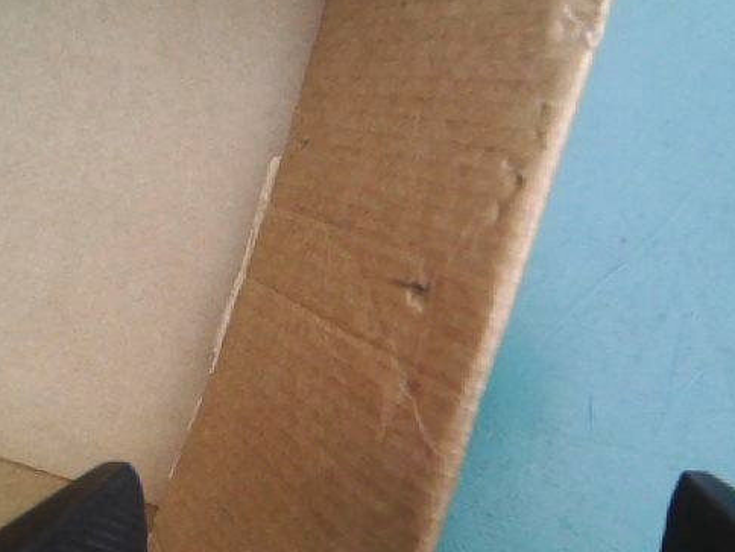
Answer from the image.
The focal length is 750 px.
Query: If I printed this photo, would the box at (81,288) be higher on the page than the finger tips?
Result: Yes.
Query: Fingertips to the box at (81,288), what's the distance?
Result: Roughly 6.2 inches.
